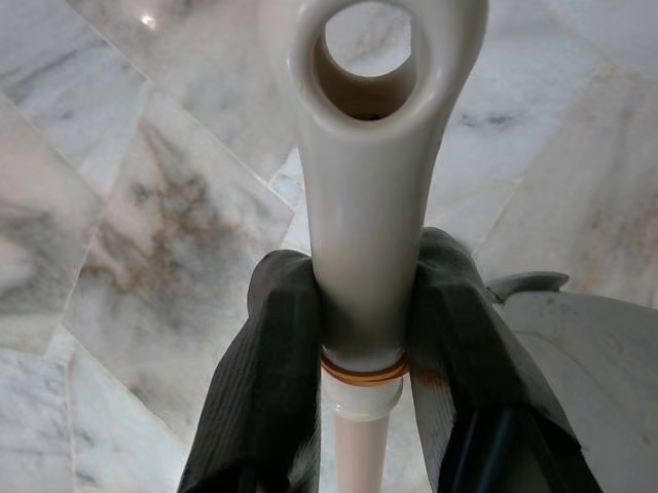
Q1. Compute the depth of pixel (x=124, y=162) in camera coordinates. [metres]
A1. Roughly 0.720 m

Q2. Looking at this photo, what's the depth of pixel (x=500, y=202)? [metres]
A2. Roughly 0.617 m

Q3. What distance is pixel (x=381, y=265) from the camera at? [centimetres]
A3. Roughly 7.5 cm

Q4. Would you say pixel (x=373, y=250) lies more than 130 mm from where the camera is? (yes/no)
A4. No

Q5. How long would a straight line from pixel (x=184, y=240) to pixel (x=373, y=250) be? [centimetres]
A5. Roughly 68.4 cm

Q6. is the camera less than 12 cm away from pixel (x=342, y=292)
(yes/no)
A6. Yes

